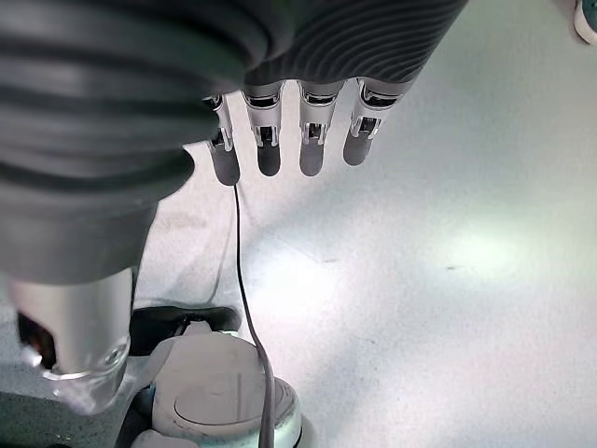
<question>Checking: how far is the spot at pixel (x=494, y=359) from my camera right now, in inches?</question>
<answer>25.4 inches</answer>
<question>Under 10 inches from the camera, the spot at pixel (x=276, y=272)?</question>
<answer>no</answer>
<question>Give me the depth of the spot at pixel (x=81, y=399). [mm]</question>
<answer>90 millimetres</answer>
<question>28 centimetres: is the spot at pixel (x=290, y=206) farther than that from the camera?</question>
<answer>yes</answer>
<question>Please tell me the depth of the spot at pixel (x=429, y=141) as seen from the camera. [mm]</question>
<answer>667 millimetres</answer>
